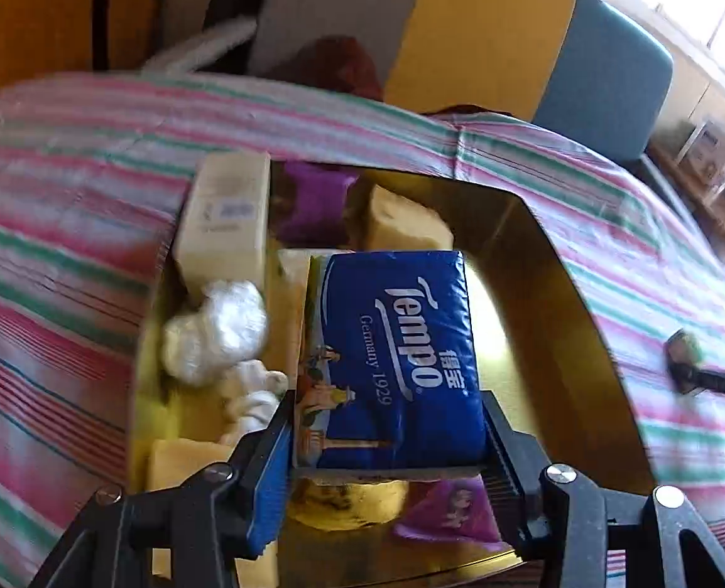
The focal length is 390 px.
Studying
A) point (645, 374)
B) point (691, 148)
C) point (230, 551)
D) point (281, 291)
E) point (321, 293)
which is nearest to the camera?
point (230, 551)

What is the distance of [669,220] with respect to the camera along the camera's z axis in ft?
1.646

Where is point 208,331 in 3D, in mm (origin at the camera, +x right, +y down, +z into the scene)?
(-83, 20, 197)

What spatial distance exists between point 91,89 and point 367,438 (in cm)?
63.4

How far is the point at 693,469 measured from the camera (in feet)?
0.795

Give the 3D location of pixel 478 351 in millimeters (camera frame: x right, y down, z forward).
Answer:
(85, 42, 274)

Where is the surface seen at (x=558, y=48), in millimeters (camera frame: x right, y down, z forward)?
(495, -642, 753)

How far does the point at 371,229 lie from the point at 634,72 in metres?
1.054

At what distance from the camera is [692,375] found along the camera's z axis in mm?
296

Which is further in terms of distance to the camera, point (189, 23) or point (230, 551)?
point (189, 23)

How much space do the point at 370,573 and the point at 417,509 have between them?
0.048 metres

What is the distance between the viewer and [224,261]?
0.214 metres

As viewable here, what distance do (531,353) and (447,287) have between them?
205mm

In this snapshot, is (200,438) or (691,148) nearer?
(200,438)

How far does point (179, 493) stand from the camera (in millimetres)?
68

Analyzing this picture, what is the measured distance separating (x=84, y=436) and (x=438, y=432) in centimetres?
20.4

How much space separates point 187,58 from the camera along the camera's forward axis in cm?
59.0

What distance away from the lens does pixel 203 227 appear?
217 millimetres

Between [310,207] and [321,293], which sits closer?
[321,293]

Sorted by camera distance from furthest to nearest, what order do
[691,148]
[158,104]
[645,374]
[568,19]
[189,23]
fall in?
[189,23] > [691,148] > [568,19] > [158,104] > [645,374]

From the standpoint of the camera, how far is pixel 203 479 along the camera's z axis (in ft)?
0.241

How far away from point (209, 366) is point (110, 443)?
0.261ft

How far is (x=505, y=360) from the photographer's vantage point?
10.74 inches
